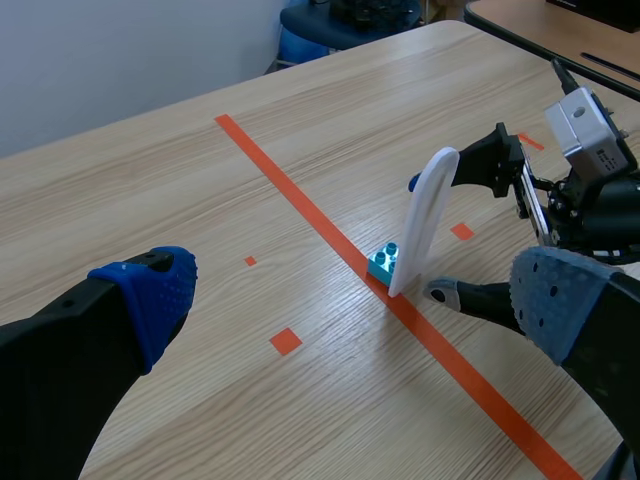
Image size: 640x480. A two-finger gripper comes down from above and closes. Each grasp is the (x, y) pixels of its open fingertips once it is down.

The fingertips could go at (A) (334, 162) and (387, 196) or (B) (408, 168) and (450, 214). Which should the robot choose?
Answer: B

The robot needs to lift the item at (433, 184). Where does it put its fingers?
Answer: [[404, 172], [459, 205]]

